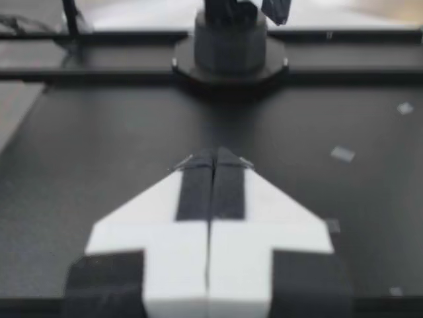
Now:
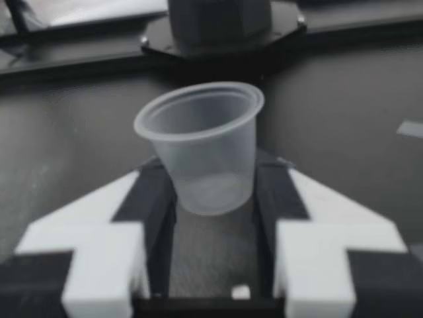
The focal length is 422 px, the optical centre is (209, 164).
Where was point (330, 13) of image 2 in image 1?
[307, 51]
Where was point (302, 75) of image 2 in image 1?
[280, 104]
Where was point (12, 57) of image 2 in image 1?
[65, 53]
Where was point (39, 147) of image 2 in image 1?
[109, 137]
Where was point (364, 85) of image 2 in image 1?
[318, 118]
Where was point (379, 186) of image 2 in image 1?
[311, 186]
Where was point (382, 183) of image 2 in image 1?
[313, 185]
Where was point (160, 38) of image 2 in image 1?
[185, 61]
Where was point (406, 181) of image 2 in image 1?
[326, 185]
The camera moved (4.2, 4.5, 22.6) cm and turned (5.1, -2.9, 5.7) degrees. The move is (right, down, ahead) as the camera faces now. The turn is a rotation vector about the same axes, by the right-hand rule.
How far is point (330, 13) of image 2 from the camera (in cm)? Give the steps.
Same point in image 1: (307, 51)
Lens distortion: small
Without the rotation = (307, 51) rotated by (-5.1, 2.9, -5.7) degrees = (318, 79)
Disparity in y = 79 - 13 = 66 px
Pixels from centre = 79 - 164 = -85 px
Depth = (focal length * move down - pixels from centre * move ahead) / disparity = (422 * 4.5 - (-85) * 22.6) / 66 = (1899 - (-1921)) / 66 = 3820 / 66 = 57.9 cm
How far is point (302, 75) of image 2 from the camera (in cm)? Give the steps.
Same point in image 1: (280, 104)
Lens distortion: small
Without the rotation = (280, 104) rotated by (-5.1, 2.9, -5.7) degrees = (297, 134)
Disparity in y = 134 - 75 = 59 px
Pixels from centre = 134 - 164 = -30 px
Depth = (focal length * move down - pixels from centre * move ahead) / disparity = (422 * 4.5 - (-30) * 22.6) / 59 = (1899 - (-678)) / 59 = 2577 / 59 = 43.7 cm
